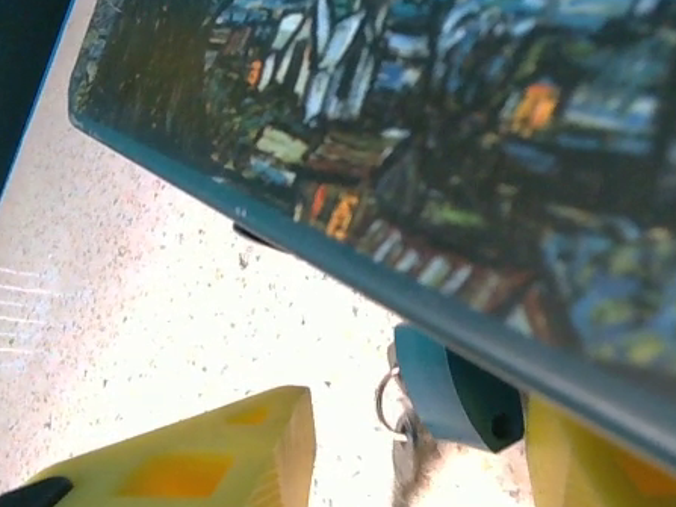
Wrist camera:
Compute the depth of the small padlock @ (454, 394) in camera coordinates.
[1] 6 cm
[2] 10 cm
2
